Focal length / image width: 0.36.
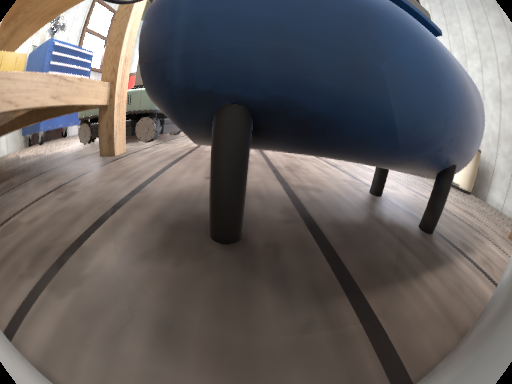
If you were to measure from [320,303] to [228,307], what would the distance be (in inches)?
2.49

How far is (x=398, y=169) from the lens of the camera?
209 millimetres

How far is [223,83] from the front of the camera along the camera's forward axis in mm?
106

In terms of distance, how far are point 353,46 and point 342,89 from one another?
0.112 ft

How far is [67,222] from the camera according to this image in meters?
0.136

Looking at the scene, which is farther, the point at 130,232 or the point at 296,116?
the point at 130,232

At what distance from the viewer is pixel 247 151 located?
0.141m

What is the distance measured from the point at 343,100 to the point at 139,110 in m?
0.854

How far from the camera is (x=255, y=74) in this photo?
102 millimetres

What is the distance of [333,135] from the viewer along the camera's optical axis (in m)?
0.147

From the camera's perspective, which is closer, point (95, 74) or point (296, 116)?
point (296, 116)

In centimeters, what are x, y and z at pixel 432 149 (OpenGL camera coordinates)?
(20.7, 5.0, -14.2)

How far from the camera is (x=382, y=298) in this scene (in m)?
0.106

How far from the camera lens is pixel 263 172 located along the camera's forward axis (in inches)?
16.31

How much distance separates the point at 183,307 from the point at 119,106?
59.2cm

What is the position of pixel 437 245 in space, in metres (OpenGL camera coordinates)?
(0.269, -0.079, -0.172)

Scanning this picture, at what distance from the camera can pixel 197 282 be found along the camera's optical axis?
11.7 centimetres

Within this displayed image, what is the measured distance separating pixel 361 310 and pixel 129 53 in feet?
2.476

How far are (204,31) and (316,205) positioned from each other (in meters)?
0.256

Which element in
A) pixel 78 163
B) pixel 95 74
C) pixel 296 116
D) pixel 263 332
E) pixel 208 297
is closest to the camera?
pixel 263 332

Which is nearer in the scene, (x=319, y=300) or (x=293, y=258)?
(x=319, y=300)

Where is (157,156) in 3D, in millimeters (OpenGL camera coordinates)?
(-284, 102, -475)

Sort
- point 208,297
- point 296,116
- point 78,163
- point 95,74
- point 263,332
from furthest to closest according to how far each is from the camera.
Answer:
1. point 95,74
2. point 78,163
3. point 296,116
4. point 208,297
5. point 263,332
